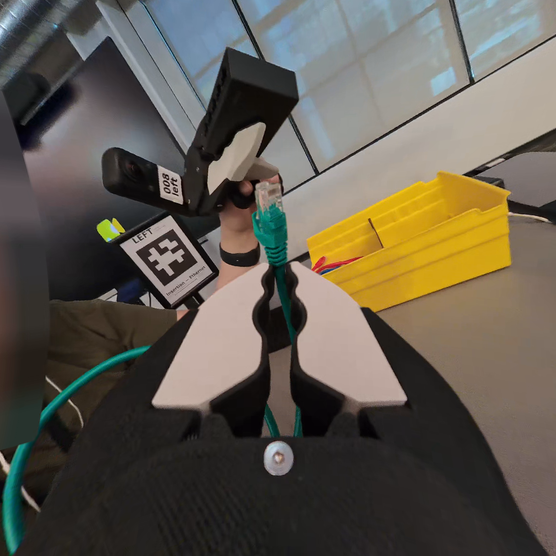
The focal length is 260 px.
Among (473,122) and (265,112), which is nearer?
(265,112)

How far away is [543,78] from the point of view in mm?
2174

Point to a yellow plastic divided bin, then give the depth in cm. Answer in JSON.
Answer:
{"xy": [433, 238], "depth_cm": 31.9}

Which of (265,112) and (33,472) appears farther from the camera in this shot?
(33,472)

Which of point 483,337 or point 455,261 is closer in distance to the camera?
point 483,337

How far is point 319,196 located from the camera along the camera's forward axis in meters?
2.796

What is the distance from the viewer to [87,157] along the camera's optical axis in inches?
55.49

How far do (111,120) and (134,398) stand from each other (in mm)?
1711

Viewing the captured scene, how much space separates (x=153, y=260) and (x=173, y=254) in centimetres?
7.1

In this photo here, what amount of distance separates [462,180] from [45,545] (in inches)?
19.72

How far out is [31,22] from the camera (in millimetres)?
1842

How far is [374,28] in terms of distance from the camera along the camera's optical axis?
7.316 feet

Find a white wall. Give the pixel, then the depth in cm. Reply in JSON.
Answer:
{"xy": [440, 129], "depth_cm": 241.4}

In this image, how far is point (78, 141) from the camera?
1.379 m

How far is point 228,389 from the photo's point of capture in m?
0.067

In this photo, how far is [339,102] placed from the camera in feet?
8.124

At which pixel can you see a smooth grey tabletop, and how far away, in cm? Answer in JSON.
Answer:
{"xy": [473, 354], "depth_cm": 26.1}

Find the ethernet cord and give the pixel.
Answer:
(276, 262)

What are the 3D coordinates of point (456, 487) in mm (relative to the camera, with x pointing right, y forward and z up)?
(34, 48, -40)

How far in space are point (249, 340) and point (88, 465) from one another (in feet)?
0.149

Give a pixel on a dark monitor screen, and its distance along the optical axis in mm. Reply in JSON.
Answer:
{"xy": [103, 106], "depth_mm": 1304}

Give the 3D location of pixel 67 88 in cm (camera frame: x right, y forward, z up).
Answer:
(-103.1, 128.5, 92.6)
